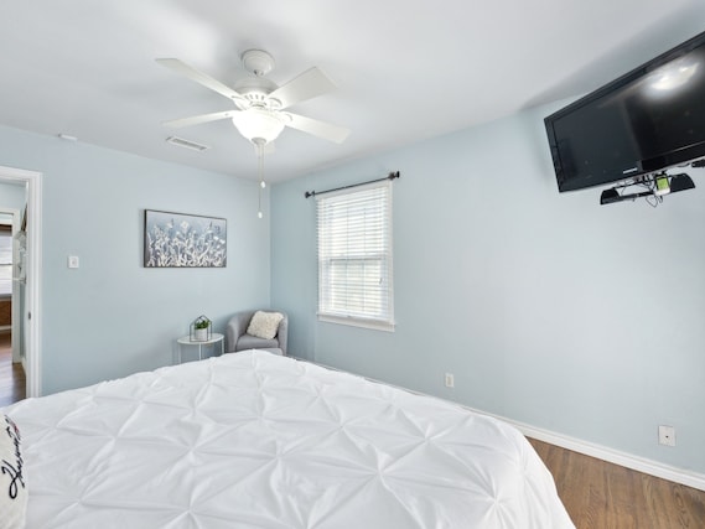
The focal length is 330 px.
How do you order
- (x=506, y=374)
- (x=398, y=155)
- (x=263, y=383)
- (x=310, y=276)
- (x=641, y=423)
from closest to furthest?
1. (x=263, y=383)
2. (x=641, y=423)
3. (x=506, y=374)
4. (x=398, y=155)
5. (x=310, y=276)

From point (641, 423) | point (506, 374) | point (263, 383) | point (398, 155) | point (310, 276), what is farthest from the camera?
point (310, 276)

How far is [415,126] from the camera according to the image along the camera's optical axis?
9.31 ft

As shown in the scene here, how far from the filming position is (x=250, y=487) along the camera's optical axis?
39.1 inches

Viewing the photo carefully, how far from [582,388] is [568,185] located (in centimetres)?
141

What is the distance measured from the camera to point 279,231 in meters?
4.44

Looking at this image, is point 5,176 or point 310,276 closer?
point 5,176

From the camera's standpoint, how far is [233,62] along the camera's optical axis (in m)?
1.86

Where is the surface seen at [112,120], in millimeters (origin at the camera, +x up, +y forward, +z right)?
(1144, 2530, -1918)

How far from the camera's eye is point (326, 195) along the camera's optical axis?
3854 mm

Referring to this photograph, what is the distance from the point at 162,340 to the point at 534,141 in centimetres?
394

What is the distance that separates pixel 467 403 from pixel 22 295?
18.7 ft

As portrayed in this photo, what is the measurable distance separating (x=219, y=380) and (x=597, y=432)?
2.54 m

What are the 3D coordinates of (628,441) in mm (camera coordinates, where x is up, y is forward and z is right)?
(-1157, 2258, 1796)

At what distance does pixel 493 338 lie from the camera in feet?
9.02

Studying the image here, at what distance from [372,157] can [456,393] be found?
243 cm

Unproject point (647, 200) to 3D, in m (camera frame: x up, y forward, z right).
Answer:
(0.41, 2.18, 1.84)

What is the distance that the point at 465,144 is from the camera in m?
2.90

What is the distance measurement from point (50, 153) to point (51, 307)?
4.48ft

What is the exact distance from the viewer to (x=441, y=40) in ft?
5.80

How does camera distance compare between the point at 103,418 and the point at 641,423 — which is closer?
the point at 103,418

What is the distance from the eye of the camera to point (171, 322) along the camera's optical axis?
11.6 ft

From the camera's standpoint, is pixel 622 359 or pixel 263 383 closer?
pixel 263 383
